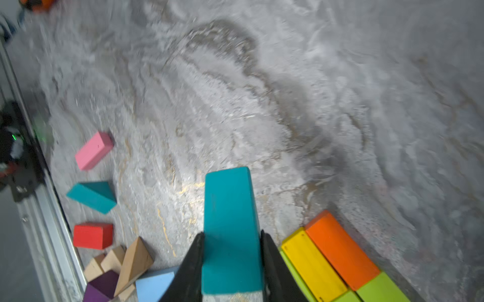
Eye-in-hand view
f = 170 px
Operator: How far away does the yellow wooden block at [323, 281] sit from the point where this was shot?
Robot: ~16.1 centimetres
Operator: The teal block at [232, 261] — depth?
Robot: ~8.0 centimetres
Operator: i wonder if the orange block at [346, 257] is wider than 1.6 centimetres
Reply YES or NO.
Robot: YES
Operator: Quick one: depth of the coloured slab at [380, 290]?
Robot: ~14.8 centimetres
